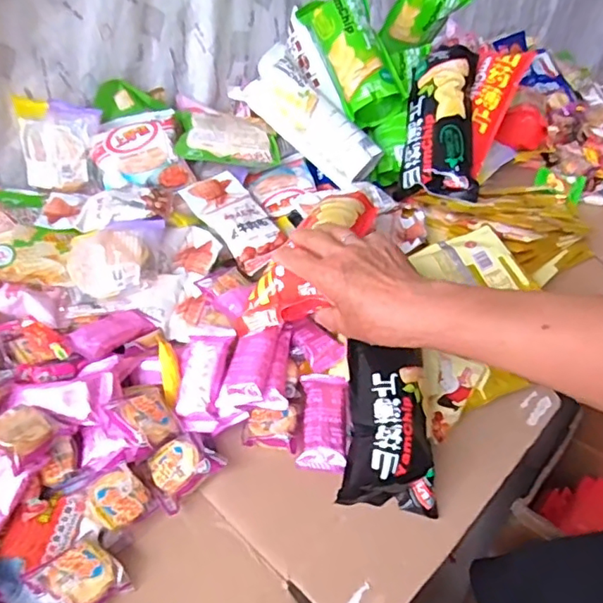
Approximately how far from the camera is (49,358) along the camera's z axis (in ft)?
1.584

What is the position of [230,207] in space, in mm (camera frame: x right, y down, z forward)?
(-83, -110, 646)

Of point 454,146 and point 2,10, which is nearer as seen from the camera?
point 2,10

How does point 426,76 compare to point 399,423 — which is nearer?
point 399,423

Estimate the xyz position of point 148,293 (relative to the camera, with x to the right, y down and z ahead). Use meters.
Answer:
(-0.157, -0.008, 0.570)

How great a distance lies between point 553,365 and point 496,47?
2.886 ft

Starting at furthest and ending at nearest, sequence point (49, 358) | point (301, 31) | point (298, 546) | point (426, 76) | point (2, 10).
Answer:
point (301, 31)
point (426, 76)
point (2, 10)
point (49, 358)
point (298, 546)

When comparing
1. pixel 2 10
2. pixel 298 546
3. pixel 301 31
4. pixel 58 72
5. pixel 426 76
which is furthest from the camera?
pixel 301 31

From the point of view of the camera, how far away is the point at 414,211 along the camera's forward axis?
73.7 centimetres

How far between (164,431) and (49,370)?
4.48 inches

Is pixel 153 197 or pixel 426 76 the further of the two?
pixel 426 76

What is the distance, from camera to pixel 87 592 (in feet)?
1.223

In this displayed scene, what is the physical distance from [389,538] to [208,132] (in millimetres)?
511

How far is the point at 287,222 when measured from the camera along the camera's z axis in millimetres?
690

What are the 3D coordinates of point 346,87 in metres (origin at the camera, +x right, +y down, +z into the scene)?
(0.061, -0.289, 0.746)

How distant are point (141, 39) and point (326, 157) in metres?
0.284

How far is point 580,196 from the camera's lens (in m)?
0.819

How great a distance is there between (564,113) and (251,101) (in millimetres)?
608

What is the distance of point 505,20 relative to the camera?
4.259 feet

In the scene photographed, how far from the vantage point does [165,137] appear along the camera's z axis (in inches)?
26.88

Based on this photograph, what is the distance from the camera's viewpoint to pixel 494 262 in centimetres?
61.6

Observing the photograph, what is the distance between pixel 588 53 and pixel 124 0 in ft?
4.931

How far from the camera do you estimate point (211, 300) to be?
0.561 meters
